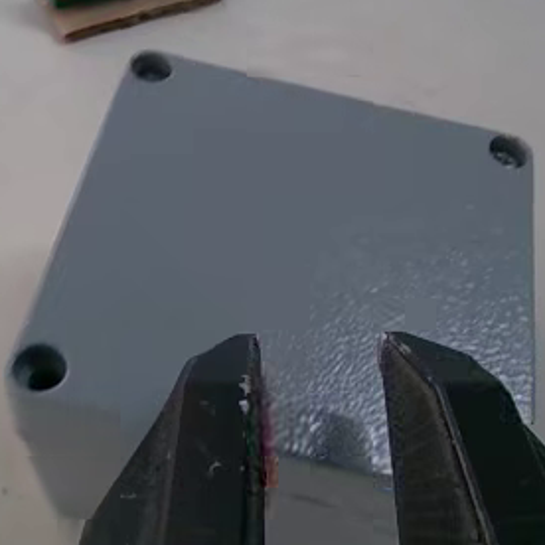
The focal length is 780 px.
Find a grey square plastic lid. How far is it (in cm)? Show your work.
Pixel: (311, 220)
Edge pixels: (60, 238), (531, 348)
Apparent span = sqrt((531 - 60)^2 + (348 - 238)^2) = 484 px
Real span: about 7.5 cm
Depth = focal length * real span / apparent span = 780 * 7.5 / 484 = 12.1 cm
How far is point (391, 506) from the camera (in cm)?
11.5
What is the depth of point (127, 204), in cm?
12.8
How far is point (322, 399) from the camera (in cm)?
11.3
